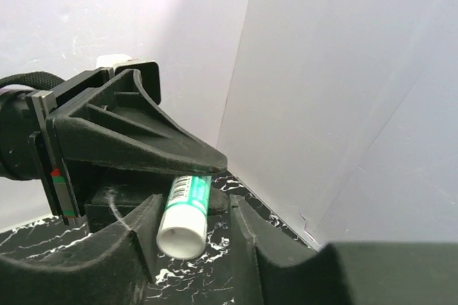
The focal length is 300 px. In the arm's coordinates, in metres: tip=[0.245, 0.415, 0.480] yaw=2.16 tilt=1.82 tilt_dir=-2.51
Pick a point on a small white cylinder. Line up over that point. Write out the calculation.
Small white cylinder: at (181, 236)
Where the gripper would land: (193, 201)
Error right in the image ≈ -0.006 m
Error up in the image ≈ -0.030 m
Image right, in the arm's axes = (cos(yaw), sin(yaw)) = (cos(2.16), sin(2.16)) = (-0.556, 0.831)
Image up, in the arm's axes = (-sin(yaw), cos(yaw)) = (-0.831, -0.556)
Move = error right × image right + error up × image up = -0.006 × (-0.556, 0.831) + (-0.030) × (-0.831, -0.556) = (0.028, 0.012) m
Goal = tip + move = (0.245, 0.415) + (0.028, 0.012) = (0.273, 0.427) m
Length of the move = √(0.028² + 0.012²) = 0.030 m
Lined up already (within 0.02 m)? 0.030 ≥ 0.02, so no
